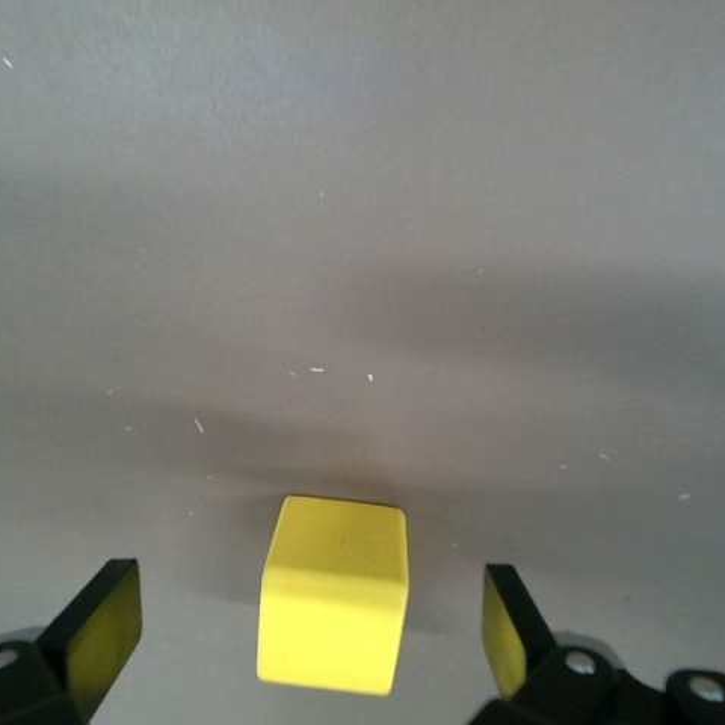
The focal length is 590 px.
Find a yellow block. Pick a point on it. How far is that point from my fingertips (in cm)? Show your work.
Where the fingertips would meet: at (317, 577), depth ≈ 16.4 cm
Yellow block: at (337, 567), depth ≈ 19.7 cm
Forward = object depth − fingertip depth = 19.7 − 16.4 = 3.3 cm
Right of the fingertips ≈ 0.5 cm
Down from the fingertips ≈ 0.9 cm
Total distance = √(forward² + right² + down²) = √(3.3² + 0.5² + 0.9²) = 3.5 cm
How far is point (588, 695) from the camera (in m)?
0.096
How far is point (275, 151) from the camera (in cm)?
19.8
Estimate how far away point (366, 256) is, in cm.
20.7
